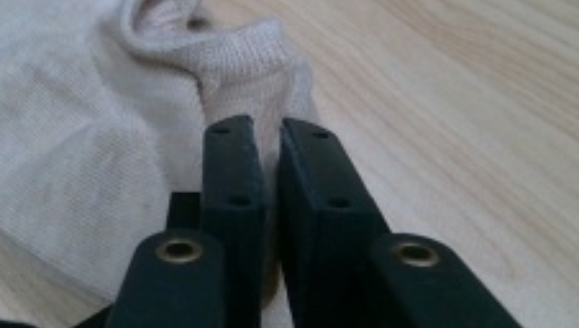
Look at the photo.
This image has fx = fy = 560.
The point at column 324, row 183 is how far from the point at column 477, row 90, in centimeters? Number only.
10.0
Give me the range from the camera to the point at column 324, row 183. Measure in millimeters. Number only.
82
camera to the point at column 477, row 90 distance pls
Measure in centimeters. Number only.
16.6
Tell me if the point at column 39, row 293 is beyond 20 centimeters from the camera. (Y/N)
N
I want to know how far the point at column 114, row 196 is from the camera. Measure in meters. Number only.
0.103
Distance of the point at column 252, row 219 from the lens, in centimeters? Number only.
7.6
